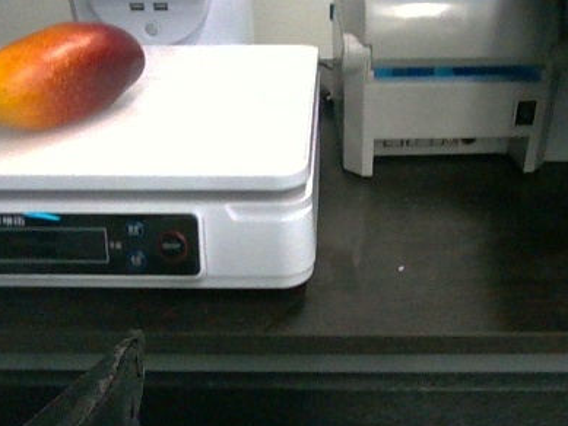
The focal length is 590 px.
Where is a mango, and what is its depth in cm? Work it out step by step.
Position in the image: (60, 73)
Edge pixels: (35, 33), (69, 123)
Span in the image = √((69 − 35)² + (123 − 33)²) = 96 px
Actual span ≈ 5.8 cm
Depth = focal length × actual span ÷ span in the image = 590 × 5.8 ÷ 96 = 35.6 cm
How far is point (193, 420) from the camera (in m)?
0.364
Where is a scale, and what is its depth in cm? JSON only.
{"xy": [51, 204], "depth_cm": 32.2}
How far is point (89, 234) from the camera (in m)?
0.325
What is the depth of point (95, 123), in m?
0.380
